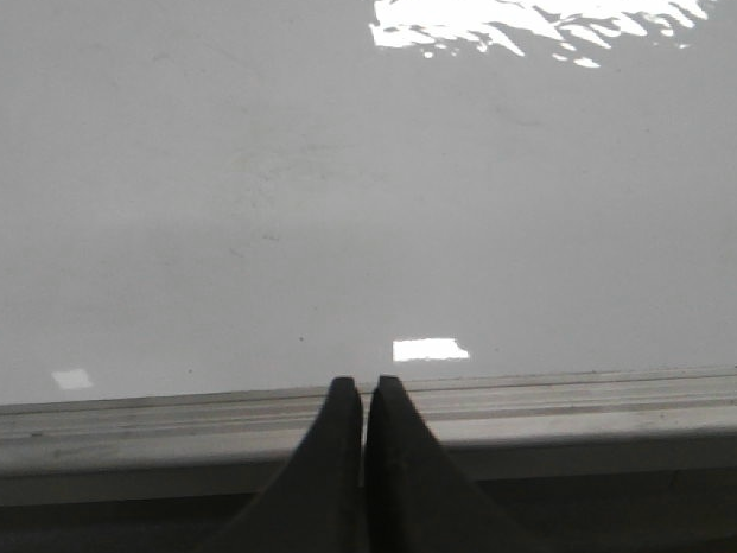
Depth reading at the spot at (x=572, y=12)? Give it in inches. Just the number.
7.8
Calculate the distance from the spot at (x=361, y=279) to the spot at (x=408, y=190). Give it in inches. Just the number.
1.3
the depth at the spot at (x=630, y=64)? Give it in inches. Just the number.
7.7
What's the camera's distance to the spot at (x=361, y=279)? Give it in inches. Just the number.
7.7
